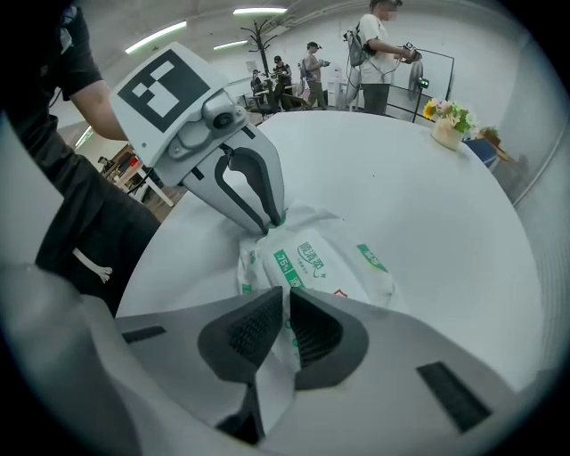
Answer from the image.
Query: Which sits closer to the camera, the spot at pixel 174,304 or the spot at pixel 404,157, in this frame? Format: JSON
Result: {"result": "spot at pixel 174,304"}
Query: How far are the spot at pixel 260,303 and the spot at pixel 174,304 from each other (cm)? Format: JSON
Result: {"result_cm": 19.3}
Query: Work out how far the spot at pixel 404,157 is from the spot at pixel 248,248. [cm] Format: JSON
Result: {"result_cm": 39.5}
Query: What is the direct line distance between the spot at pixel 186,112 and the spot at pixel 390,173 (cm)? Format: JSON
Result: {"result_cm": 32.7}
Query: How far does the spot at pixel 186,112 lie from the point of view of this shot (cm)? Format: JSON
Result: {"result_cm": 7.9}
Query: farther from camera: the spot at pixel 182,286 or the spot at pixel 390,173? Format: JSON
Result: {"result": "spot at pixel 390,173"}
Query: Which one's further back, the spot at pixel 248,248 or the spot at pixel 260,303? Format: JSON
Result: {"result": "spot at pixel 248,248"}
